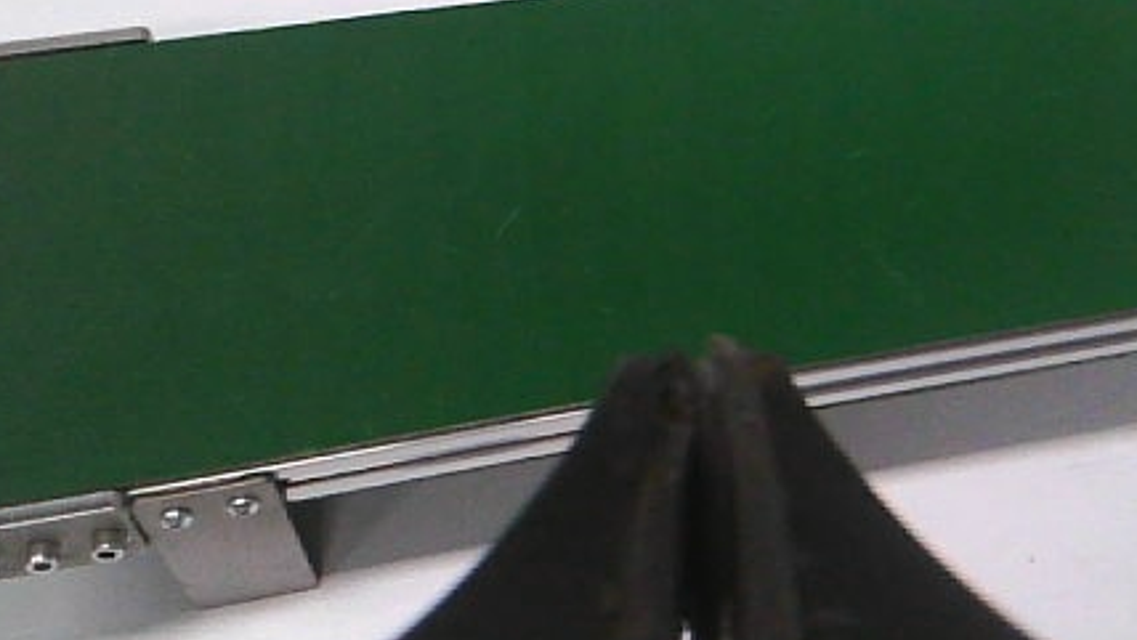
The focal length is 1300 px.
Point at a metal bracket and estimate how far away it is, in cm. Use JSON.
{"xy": [227, 540], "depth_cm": 33.3}
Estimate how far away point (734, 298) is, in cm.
35.3
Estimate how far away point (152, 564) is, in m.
0.370
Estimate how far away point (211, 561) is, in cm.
34.0
